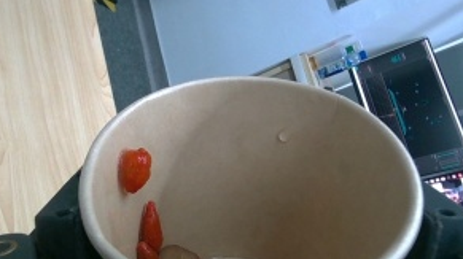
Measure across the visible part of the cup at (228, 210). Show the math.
Real size ≈ 6.6 cm
Edges: (81, 210), (420, 210)
Apparent size = 420 - 81 = 339 px
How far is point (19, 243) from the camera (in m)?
0.066
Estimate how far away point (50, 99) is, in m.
0.422
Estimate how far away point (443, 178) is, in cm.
147.5
